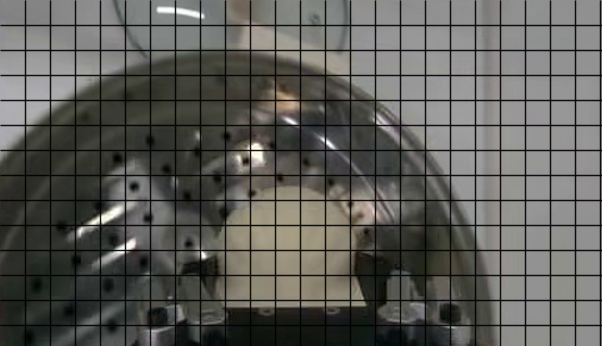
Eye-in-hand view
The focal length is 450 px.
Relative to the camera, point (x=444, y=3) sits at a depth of 634 mm.
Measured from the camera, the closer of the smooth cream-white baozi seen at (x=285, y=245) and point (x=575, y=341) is the smooth cream-white baozi seen at (x=285, y=245).
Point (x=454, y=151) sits 579 mm from the camera.
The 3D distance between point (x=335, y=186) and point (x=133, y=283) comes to 156 mm.
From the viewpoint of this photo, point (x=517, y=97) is 575 mm away.
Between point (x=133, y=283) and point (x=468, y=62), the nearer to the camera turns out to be point (x=133, y=283).
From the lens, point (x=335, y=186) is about 334 mm away.
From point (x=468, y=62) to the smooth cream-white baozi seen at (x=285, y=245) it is 498 mm.
